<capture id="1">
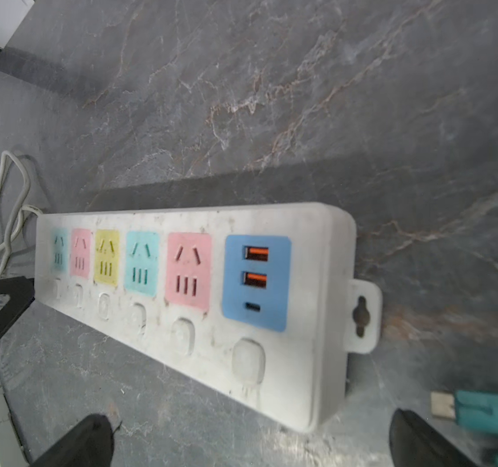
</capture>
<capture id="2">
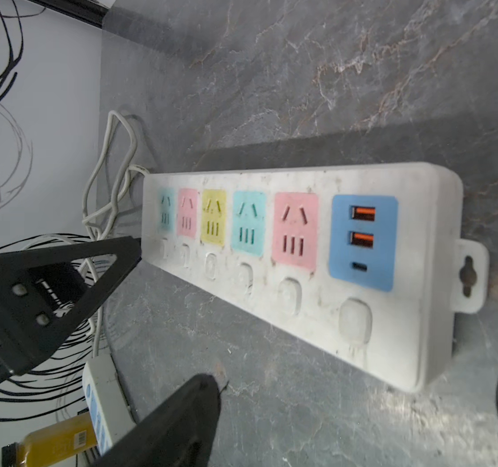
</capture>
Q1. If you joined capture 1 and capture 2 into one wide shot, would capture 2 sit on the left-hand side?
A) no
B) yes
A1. B

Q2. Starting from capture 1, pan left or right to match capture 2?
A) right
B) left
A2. B

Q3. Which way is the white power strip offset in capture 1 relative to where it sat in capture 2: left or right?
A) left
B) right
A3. A

